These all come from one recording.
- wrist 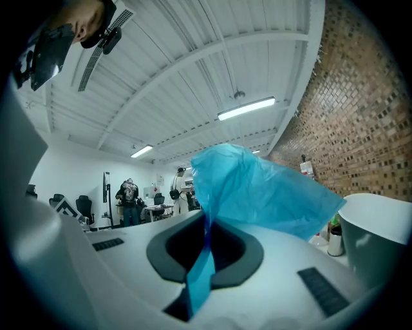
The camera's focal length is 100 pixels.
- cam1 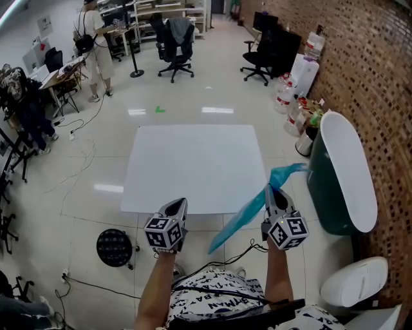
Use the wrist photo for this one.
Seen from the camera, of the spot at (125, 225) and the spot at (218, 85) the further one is the spot at (125, 225).
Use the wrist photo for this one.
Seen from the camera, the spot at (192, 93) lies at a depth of 1.58 m.
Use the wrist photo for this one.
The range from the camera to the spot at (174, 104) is 1.78 m.
